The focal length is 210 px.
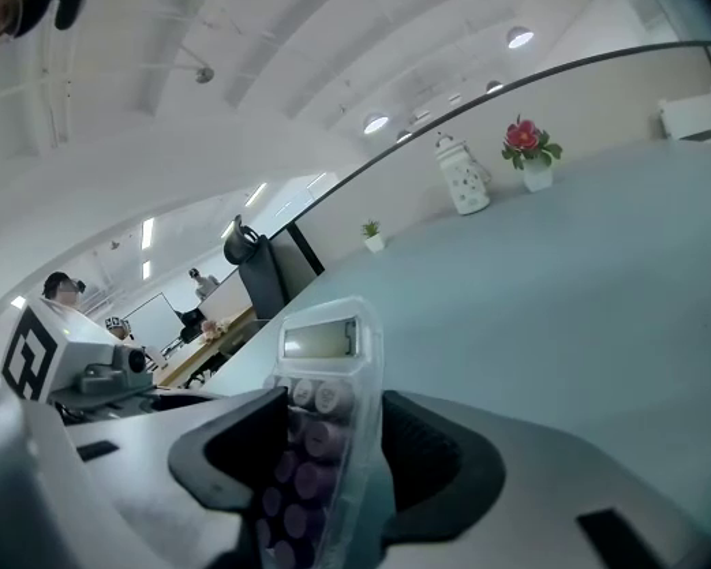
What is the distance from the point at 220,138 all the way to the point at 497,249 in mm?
3527

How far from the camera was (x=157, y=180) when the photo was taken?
5.089 ft

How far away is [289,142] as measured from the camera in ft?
10.863

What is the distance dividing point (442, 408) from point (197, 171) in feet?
10.174

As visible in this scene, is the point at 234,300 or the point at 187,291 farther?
the point at 187,291

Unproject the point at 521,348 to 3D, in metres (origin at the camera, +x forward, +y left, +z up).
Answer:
(0.119, -0.116, -0.044)

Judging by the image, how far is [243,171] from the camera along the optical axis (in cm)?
249.8

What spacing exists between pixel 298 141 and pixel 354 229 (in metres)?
4.000

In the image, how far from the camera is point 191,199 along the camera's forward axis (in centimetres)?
195.0

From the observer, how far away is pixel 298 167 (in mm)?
3439

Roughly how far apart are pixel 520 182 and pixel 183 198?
2871 millimetres

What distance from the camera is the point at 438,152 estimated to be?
1.316ft

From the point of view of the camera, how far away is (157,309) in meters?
2.501

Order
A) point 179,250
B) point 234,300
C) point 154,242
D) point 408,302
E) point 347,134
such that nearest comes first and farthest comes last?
1. point 408,302
2. point 234,300
3. point 154,242
4. point 179,250
5. point 347,134

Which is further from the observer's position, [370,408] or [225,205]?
[225,205]

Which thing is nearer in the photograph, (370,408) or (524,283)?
(370,408)

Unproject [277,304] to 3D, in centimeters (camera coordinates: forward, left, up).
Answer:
(80.3, 31.8, -8.5)

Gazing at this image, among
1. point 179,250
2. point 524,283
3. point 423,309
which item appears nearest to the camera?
point 524,283

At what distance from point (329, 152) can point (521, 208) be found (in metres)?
5.022

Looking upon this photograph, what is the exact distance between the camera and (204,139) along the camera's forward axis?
6.585ft

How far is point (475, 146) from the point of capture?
0.444 metres

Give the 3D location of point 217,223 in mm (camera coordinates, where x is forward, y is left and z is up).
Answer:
(4245, 3315, 1502)

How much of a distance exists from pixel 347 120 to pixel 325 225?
5.033 meters
